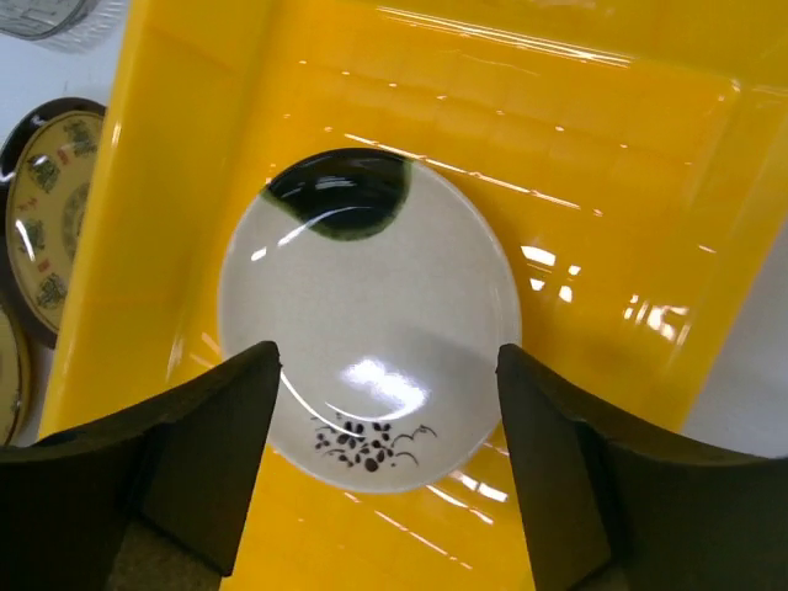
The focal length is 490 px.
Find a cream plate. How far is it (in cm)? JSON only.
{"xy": [371, 309], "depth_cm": 22.1}
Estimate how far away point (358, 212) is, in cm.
21.7
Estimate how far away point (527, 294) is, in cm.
20.1
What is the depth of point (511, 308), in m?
0.187
